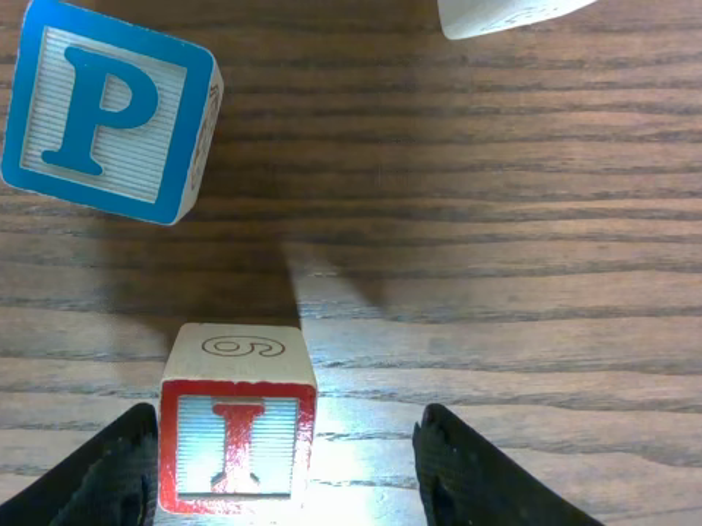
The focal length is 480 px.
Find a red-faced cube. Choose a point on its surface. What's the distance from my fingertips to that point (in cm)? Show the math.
Where the fingertips would meet: pixel (279, 431), depth ~ 9.5 cm
Red-faced cube: pixel (240, 380), depth ~ 8.8 cm
Ahead = object depth - fingertip depth = 8.8 - 9.5 = -0.7 cm
Right of the fingertips ~ -0.7 cm
Down from the fingertips ~ -1.2 cm
Total distance = sqrt(ahead**2 + right**2 + down**2) = sqrt((-0.7)**2 + (-0.7)**2 + (-1.2)**2) = 1.6 cm
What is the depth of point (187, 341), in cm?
10.2
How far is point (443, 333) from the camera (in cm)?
12.2
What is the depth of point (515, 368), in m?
0.126
